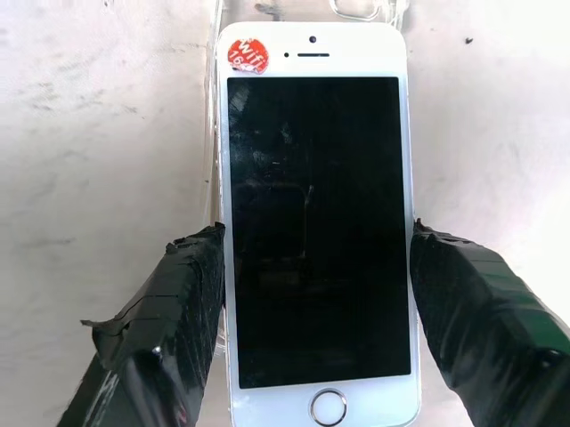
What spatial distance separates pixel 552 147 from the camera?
12.1 centimetres

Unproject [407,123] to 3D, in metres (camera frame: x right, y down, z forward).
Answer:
(0.036, -0.026, 0.100)

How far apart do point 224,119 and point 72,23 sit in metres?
0.056

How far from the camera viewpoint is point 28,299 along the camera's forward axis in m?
0.101

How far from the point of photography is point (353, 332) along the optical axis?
9.5 centimetres

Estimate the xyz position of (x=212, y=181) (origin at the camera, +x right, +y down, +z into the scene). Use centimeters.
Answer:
(-2.1, -1.0, 11.0)

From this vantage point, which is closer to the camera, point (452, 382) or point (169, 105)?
point (452, 382)

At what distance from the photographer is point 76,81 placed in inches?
4.06

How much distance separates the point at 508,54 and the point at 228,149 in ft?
0.333

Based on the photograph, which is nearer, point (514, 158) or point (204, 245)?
point (204, 245)

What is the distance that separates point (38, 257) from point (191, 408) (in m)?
0.069

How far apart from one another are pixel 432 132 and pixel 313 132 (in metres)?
0.045

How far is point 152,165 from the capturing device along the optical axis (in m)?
0.106

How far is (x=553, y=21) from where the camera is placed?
0.392ft

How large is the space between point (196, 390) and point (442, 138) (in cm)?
10.3

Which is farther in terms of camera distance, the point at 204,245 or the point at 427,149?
the point at 427,149

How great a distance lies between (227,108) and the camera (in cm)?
9.5

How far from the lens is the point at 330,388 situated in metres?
0.095

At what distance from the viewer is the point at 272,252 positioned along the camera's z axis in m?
0.094

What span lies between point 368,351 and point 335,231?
3.4cm

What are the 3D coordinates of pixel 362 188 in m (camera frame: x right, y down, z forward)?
(0.022, -0.007, 0.096)
